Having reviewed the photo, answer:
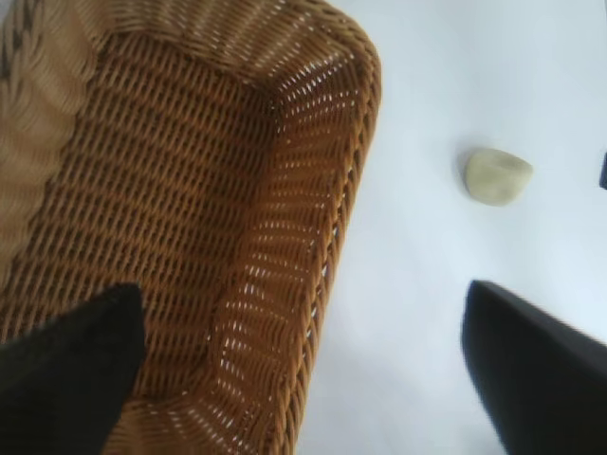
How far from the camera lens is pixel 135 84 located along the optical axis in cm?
30.5

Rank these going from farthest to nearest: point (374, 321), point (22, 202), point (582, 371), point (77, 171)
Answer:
1. point (374, 321)
2. point (77, 171)
3. point (22, 202)
4. point (582, 371)

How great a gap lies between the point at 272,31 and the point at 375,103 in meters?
0.078

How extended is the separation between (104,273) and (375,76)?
7.88 inches

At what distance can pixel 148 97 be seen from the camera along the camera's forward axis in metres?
0.308

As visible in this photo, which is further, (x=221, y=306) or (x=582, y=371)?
(x=221, y=306)

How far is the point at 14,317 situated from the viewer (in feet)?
0.870

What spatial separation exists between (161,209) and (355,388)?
0.217m

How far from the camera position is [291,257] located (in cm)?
29.6

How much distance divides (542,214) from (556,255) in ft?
0.168

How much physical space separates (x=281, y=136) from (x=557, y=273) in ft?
1.224

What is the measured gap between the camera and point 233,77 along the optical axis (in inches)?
13.23

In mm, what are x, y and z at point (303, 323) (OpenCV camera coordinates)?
(-3, 59, 267)

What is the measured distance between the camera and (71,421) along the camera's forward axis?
89mm

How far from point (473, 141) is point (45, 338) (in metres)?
0.450

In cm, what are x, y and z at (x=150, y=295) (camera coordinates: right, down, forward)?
(-9.8, 5.0, 30.3)

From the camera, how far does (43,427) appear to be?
80mm

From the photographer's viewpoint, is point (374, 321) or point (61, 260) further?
point (374, 321)

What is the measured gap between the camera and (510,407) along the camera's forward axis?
0.334 ft

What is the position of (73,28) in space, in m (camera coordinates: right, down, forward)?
(-0.121, -0.095, 0.253)

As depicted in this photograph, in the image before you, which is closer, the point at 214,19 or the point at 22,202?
the point at 22,202

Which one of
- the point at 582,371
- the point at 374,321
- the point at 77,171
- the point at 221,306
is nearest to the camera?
the point at 582,371

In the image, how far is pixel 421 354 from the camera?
44.2 centimetres
